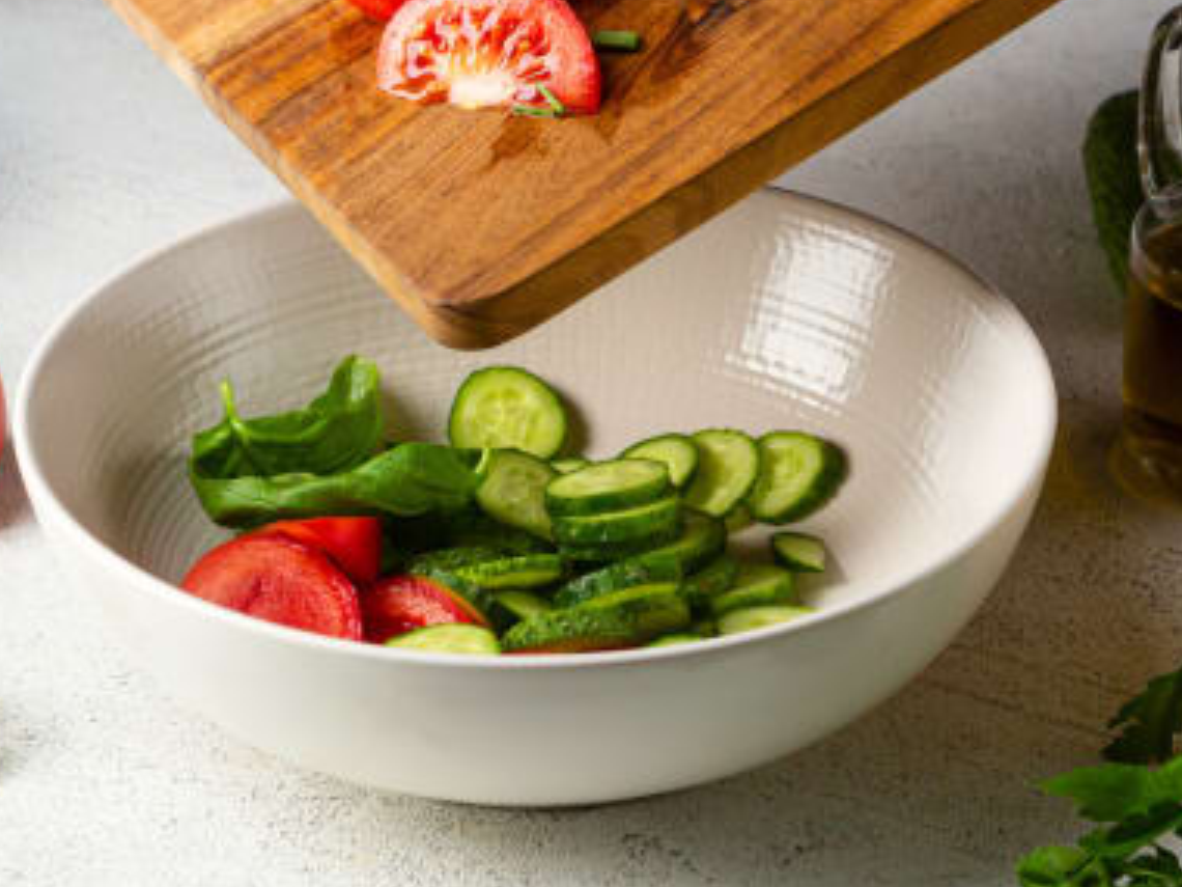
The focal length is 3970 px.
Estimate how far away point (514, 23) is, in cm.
94.8
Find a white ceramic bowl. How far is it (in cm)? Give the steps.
Position in the image: (620, 378)
Opposite edges: (41, 508), (1040, 471)
Apparent size = √((1040 − 41)² + (508 − 471)²) = 1000 px
True size ≈ 24.8 cm
Depth = focal length × true size / apparent size = 3970 × 24.8 / 1000 = 98.5 cm
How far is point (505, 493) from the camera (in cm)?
97.0
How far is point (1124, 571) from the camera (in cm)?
99.6
